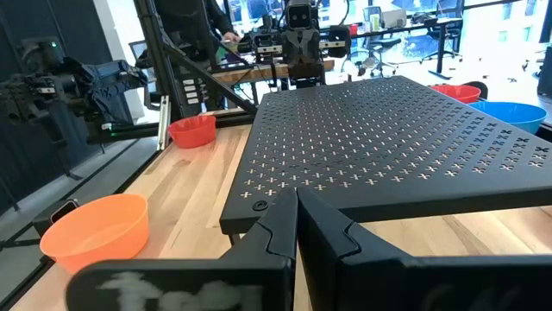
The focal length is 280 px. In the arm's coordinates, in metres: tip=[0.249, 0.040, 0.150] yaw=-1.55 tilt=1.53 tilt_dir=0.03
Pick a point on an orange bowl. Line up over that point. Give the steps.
Orange bowl: at (100, 232)
Spot straight below the gripper: (313, 266)
Gap right in the image ≈ -0.286 m
Gap up in the image ≈ 0.223 m
Image right, in the arm's axes = (cos(yaw), sin(yaw)) = (cos(-1.55), sin(-1.55)) = (0.021, -1.000)
Image up, in the arm's axes = (-sin(yaw), cos(yaw)) = (1.000, 0.021)
Move = gap right × image right + gap up × image up = -0.286 × (0.021, -1.000) + 0.223 × (1.000, 0.021) = (0.217, 0.291) m
Goal = tip + move = (0.249, 0.040) + (0.217, 0.291) = (0.466, 0.331) m
Distance to move = √(0.217² + 0.291²) = 0.363 m
Lined up before the move (within 0.02 m)? 0.363 ≥ 0.02, so no
